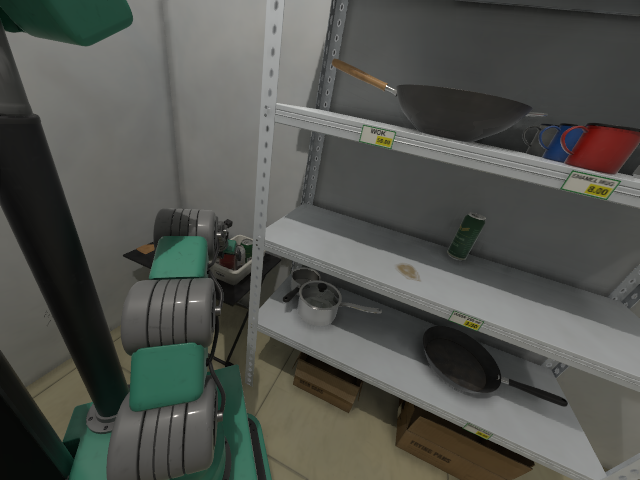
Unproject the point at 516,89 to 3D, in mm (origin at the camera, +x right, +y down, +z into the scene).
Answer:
(585, -448, 735)

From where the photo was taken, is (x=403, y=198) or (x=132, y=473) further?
(x=403, y=198)

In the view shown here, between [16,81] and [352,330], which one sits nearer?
[16,81]

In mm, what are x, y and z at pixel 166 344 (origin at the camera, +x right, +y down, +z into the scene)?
(-202, 138, 325)

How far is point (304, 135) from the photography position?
1.015 m

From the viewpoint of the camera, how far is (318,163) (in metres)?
1.027

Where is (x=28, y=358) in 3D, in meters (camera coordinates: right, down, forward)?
(-1.149, 0.467, 0.974)

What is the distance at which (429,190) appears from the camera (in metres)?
0.929

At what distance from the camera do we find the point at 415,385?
0.852m

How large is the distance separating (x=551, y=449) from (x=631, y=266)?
634 millimetres

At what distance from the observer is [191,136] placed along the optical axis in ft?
3.985

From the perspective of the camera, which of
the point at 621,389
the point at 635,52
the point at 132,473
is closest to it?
the point at 132,473

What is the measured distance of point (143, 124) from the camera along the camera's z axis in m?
1.091

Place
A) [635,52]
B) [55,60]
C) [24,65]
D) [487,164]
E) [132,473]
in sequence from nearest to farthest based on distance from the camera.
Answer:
[132,473], [487,164], [635,52], [24,65], [55,60]

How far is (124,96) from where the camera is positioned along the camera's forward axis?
98.9 centimetres

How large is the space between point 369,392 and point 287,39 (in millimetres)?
1572

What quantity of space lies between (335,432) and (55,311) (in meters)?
1.107

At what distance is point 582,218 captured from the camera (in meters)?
0.800

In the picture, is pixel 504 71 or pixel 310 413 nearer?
pixel 504 71

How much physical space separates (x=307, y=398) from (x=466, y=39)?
4.872 feet

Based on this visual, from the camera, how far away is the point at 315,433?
103.9 cm

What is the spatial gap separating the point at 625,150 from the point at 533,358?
0.955 meters

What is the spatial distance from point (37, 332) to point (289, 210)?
3.648 ft
